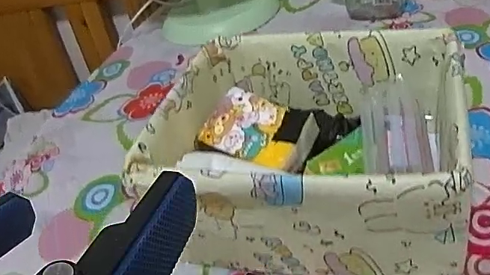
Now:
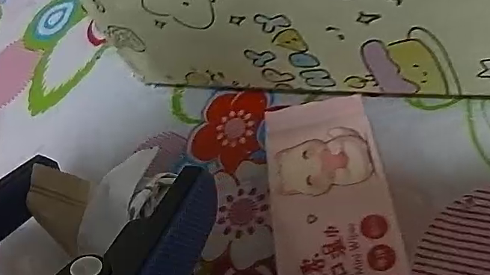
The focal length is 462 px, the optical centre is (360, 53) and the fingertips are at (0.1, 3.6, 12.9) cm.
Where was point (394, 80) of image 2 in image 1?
[344, 272]
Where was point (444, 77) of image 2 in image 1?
[374, 271]
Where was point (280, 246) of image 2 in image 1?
out of view
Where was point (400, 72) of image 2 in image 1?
[347, 268]
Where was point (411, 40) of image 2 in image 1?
[352, 254]
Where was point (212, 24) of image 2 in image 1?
[234, 239]
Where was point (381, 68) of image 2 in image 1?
[336, 266]
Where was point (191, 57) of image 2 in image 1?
[219, 253]
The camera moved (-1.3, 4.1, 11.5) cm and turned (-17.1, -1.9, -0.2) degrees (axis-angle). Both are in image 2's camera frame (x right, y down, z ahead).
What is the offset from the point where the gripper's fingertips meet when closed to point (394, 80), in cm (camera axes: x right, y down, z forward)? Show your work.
Match in image 1: (344, 272)
Lens distortion: too large to triangulate
Estimated depth ≈ 16.8 cm
Right of the camera = (x - centre x) * depth / focal length = (394 - 360) * 16.8 / 462 = 1.2 cm
Down from the camera = (y - centre y) * depth / focal length = (80 - 53) * 16.8 / 462 = 1.0 cm
From the fingertips = (right, down, depth) - fingertips = (1.2, 1.0, 16.8) - (0.1, 3.6, 12.9) = (1.1, -2.6, 3.9) cm
Is that point where the fingertips would close? no
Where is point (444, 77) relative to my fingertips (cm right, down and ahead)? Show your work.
Match in image 1: (374, 271)
Lens distortion: large, but it mostly cancels out here
Corrected for the turn = (374, 271) rotated by (17.1, 1.9, 0.2) degrees = (387, 119)
Shift in x = 387 - 444 = -57 px
Pixels from centre = 387 - 360 = 27 px
Depth = (focal length * move right - pixels from centre * move ahead) / shift = (462 * (-1.3) - 27 * 11.5) / (-57) = (-600.6 - 310.5) / (-57) = -911.1 / (-57) = 16.0 cm
Right of the camera = (x - centre x) * depth / focal length = (444 - 360) * 16.0 / 462 = 2.9 cm
Down from the camera = (y - centre y) * depth / focal length = (77 - 53) * 16.0 / 462 = 0.8 cm
From the fingertips = (right, down, depth) - fingertips = (2.9, 0.8, 16.0) - (0.1, 3.6, 12.9) = (2.8, -2.8, 3.1) cm
Is that point where the fingertips would close? no
